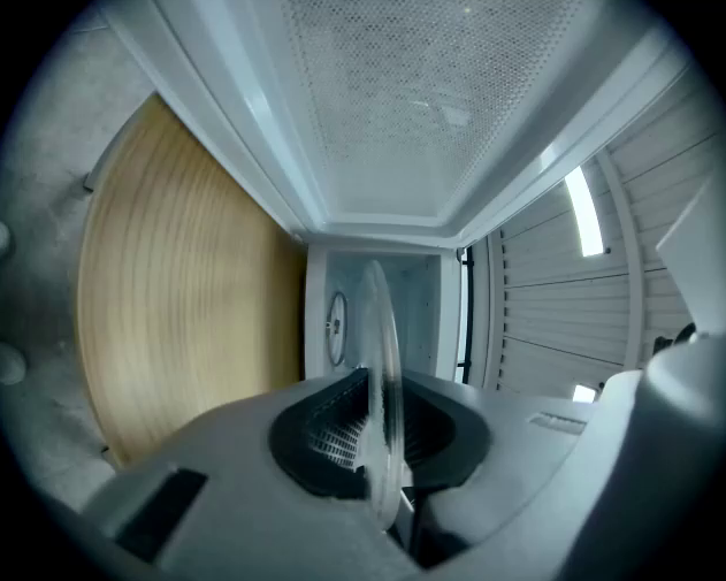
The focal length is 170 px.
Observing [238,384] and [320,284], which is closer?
[238,384]

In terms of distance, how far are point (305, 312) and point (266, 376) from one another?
0.333ft

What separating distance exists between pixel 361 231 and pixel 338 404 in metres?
0.17

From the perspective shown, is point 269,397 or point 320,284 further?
point 320,284

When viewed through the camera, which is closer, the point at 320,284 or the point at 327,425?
the point at 327,425

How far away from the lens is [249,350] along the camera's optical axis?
167mm

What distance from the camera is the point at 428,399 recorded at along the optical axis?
6.9 centimetres

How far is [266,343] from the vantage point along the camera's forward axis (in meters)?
0.20

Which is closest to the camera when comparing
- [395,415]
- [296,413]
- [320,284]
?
[296,413]

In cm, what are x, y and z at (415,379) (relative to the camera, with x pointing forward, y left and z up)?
(9.0, -3.0, -5.0)

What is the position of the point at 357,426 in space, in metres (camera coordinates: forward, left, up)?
(0.092, 0.004, -0.085)

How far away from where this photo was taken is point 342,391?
0.08 m

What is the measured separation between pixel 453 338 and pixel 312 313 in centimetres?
21.5

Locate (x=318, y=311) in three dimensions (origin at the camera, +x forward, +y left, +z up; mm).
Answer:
(240, 63, -29)

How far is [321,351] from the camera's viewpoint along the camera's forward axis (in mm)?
243

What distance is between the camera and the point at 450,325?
245mm

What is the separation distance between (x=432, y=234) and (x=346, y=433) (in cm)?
20.9

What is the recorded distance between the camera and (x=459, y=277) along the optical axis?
24.8cm

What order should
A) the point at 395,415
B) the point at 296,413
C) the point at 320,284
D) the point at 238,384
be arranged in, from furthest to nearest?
1. the point at 320,284
2. the point at 238,384
3. the point at 395,415
4. the point at 296,413

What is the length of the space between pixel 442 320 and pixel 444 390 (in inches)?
7.46

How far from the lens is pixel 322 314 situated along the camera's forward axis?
24.1cm

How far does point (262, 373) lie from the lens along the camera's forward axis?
18.9 cm

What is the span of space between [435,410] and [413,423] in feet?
0.08
